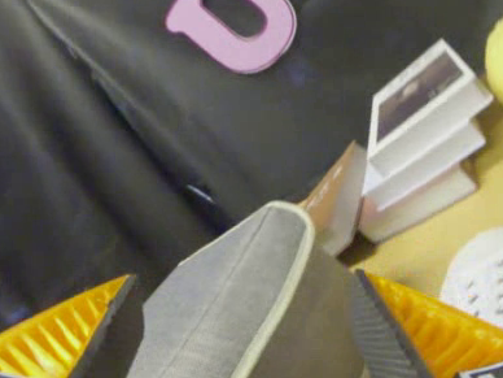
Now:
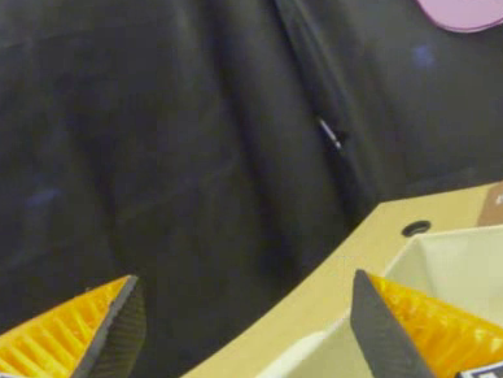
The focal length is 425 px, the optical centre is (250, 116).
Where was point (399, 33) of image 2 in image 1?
[211, 89]
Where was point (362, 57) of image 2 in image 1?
[191, 120]
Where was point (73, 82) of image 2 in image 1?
out of view
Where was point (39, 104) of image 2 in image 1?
out of view
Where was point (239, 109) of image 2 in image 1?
[108, 197]
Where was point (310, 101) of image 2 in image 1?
[166, 171]
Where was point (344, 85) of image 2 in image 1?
[187, 147]
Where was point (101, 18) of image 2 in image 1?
out of view
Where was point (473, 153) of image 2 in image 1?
[314, 168]
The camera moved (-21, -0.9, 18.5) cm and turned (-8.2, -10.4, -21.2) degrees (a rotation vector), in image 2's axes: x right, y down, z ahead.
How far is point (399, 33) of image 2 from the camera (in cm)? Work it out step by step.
In image 1: (211, 89)
Lens distortion: too large to triangulate
Depth by eye ≈ 100.8 cm
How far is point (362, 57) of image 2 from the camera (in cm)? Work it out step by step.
In image 1: (191, 120)
Lens distortion: too large to triangulate
Depth by eye ≈ 109.5 cm
